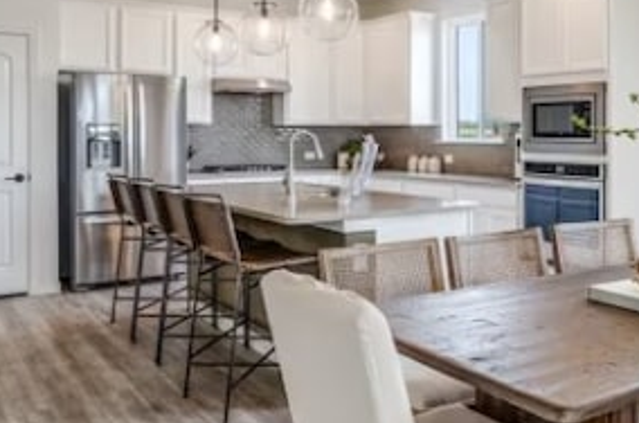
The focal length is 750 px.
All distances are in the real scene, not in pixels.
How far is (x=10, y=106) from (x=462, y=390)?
4.61 metres

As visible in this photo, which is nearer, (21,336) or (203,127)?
(21,336)

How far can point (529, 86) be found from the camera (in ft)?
16.4

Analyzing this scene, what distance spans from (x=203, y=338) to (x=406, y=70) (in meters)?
3.28

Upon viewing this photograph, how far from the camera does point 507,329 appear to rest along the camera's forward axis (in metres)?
1.92

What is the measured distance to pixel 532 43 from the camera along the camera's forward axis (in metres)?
4.93

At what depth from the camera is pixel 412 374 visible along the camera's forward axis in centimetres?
247

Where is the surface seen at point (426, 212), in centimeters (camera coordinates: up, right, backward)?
(0, 55, -379)

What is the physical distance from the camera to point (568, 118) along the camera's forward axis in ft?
15.4

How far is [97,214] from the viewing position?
6.07 metres

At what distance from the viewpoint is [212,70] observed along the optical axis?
682 centimetres

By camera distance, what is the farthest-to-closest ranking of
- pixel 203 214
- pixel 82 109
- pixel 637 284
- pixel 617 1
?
pixel 82 109
pixel 617 1
pixel 203 214
pixel 637 284

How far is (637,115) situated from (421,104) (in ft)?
8.38

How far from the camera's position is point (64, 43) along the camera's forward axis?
20.5 ft

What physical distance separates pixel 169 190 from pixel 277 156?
357cm

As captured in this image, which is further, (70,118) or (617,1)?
(70,118)

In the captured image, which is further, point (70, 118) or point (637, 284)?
point (70, 118)

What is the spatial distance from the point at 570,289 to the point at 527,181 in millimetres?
2805

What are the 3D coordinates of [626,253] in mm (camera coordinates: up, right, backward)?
(-175, 1285, -3010)

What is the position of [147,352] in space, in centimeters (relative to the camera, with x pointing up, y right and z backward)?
(-79, -95, -451)

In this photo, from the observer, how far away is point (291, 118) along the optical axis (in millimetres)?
7345

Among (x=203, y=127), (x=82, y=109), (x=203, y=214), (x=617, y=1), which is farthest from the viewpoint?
(x=203, y=127)

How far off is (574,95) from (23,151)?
4.06 meters
